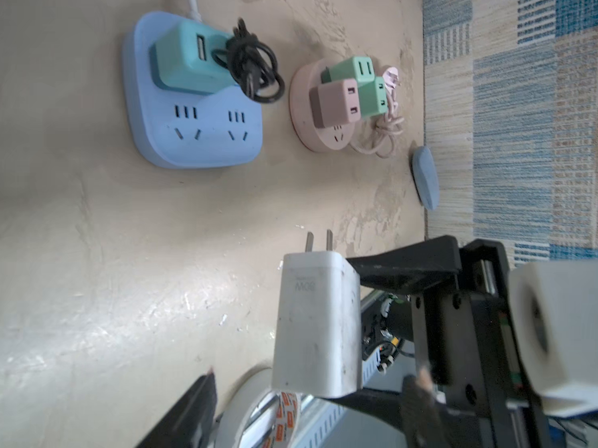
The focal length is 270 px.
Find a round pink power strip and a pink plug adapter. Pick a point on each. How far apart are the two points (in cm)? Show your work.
Round pink power strip: at (306, 133), depth ≈ 31.6 cm
Pink plug adapter: at (332, 102), depth ≈ 31.0 cm
Offset across the image ≈ 4.4 cm
Depth offset = 31.6 − 31.0 = 0.6 cm
Straight-line distance = √(offset across the image² + depth offset²) = √(4.4² + 0.6²) = 4.4 cm
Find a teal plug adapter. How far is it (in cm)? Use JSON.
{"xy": [185, 59], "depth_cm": 15.7}
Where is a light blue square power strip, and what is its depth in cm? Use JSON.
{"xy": [190, 133], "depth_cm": 19.7}
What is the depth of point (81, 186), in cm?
16.9
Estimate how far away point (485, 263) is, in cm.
15.1
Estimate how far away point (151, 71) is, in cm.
17.6
